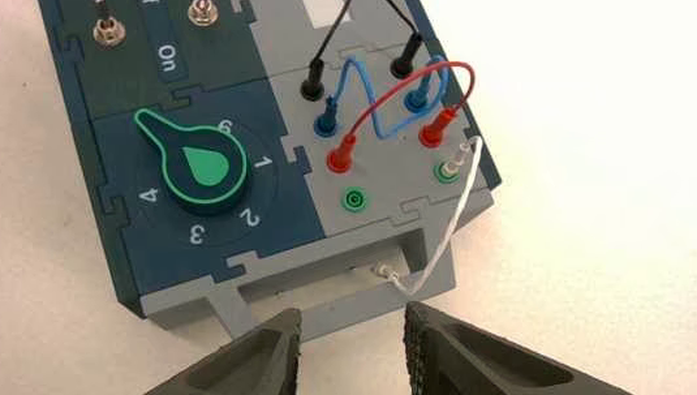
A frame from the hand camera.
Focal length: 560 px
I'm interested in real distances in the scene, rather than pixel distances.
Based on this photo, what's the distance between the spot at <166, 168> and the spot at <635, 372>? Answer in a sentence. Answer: A straight line from the spot at <166, 168> to the spot at <635, 372> would be 34.5 centimetres long.
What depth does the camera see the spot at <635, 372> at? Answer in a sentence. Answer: Along the camera's viewing axis, the spot at <635, 372> is 39.3 centimetres out.
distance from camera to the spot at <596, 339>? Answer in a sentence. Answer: The scene depth at the spot at <596, 339> is 39.5 centimetres.
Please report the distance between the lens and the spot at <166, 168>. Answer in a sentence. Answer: The spot at <166, 168> sits 26.9 centimetres from the camera.
